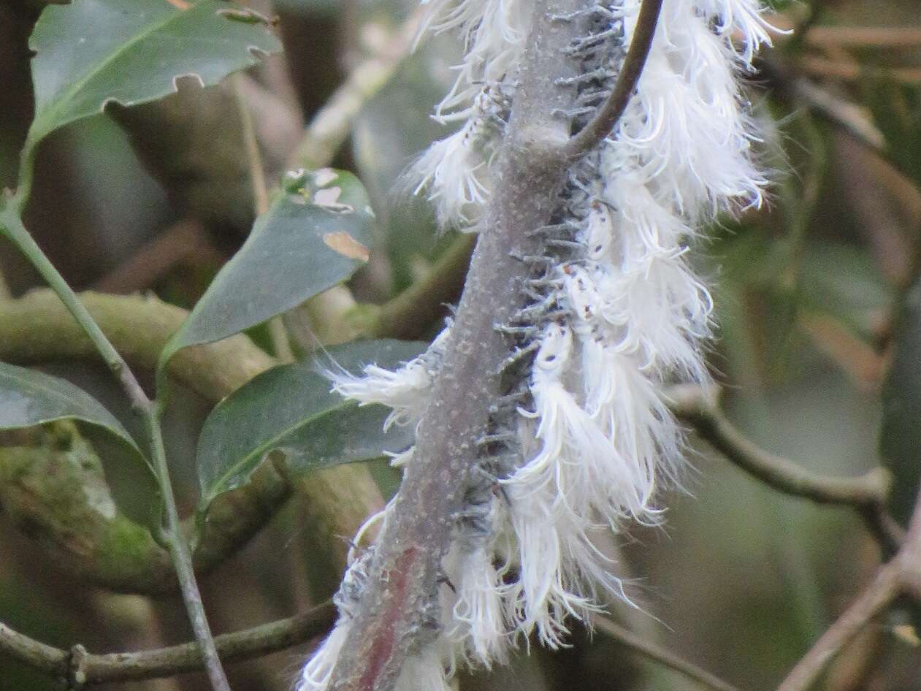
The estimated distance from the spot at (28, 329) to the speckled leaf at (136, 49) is 8cm.
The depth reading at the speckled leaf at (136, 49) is 39cm.
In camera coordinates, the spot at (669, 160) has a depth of 32cm.
